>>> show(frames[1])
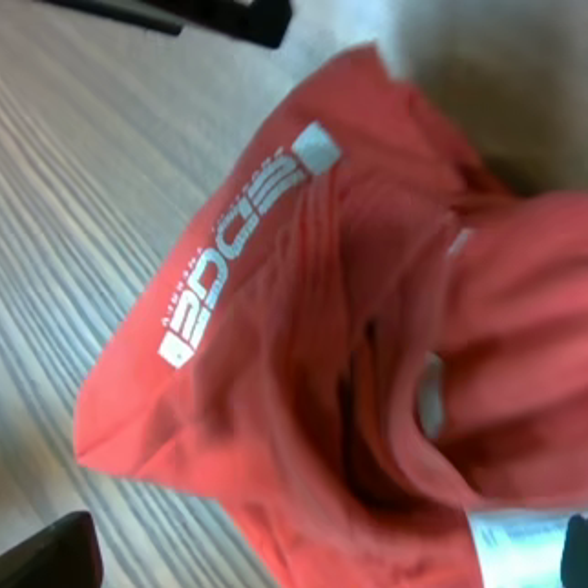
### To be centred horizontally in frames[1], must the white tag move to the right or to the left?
left

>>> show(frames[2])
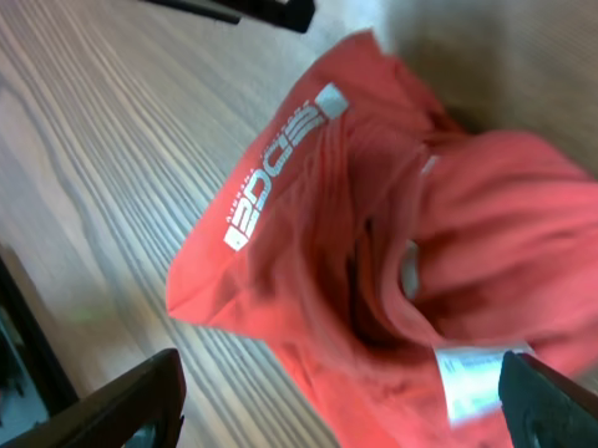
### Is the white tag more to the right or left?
right

